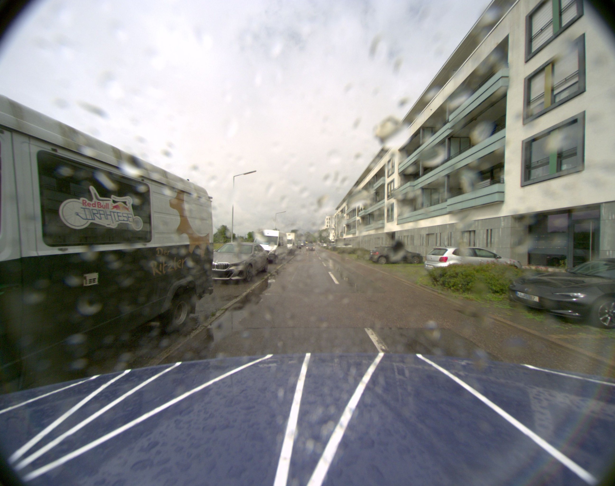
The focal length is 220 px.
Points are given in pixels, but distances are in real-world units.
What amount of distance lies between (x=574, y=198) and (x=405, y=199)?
20687mm

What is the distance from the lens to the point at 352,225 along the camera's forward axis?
222ft

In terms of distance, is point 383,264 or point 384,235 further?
point 384,235

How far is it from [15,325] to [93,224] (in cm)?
100

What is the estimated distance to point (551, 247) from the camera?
11.8 m

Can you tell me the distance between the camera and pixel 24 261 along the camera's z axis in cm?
164

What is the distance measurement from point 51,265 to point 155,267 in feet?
4.15

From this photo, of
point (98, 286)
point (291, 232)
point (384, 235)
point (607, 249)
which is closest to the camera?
point (98, 286)

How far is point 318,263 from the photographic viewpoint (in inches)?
683

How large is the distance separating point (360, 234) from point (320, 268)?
40.6 meters

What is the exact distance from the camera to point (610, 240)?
872 cm

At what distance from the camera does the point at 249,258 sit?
886 centimetres

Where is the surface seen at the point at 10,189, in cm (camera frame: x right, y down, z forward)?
(-209, -40, 151)

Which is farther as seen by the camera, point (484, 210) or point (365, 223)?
point (365, 223)

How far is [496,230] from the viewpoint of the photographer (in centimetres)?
1413

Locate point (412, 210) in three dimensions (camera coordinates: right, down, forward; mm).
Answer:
(14575, -4941, 30219)

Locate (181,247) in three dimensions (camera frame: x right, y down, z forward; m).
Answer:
(-2.17, 0.04, 3.69)

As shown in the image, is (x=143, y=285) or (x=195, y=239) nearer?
(x=143, y=285)

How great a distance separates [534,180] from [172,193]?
16.8m

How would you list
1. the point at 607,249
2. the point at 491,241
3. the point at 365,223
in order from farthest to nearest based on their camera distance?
1. the point at 365,223
2. the point at 491,241
3. the point at 607,249

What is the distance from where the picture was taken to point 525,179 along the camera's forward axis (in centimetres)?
1213

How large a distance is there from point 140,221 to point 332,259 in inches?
765

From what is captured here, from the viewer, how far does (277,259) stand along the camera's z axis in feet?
53.2
